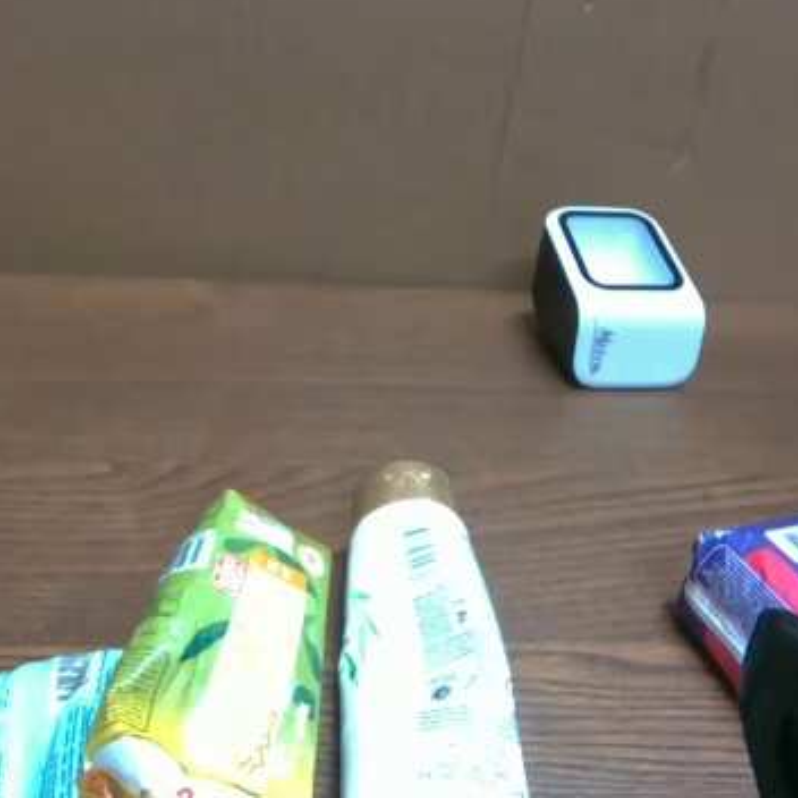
Compared with the white tube, is the small white box-shaped scanner farther from the camera or closer to it?
(A) farther
(B) closer
Answer:
A
Relative to the white tube, is the gripper on the right or the left in this photo?
(A) right
(B) left
Answer:
B
In this wrist-camera image, is the green packet farther from the camera than the small white box-shaped scanner or closer to it?
(A) closer
(B) farther
Answer:
A
Looking at this wrist camera image, in which direction, left or right, would the small white box-shaped scanner have to be shifted to sit in line with the gripper?
(A) right
(B) left
Answer:
B
is the white tube left or right of the green packet in this picture?
(A) left
(B) right
Answer:
B
With the green packet as the fixed target, is the small white box-shaped scanner moved down or up in the image?
(A) down
(B) up
Answer:
A
The small white box-shaped scanner remains still. In the picture, must the white tube travel down or up to get to it?
(A) down
(B) up
Answer:
B
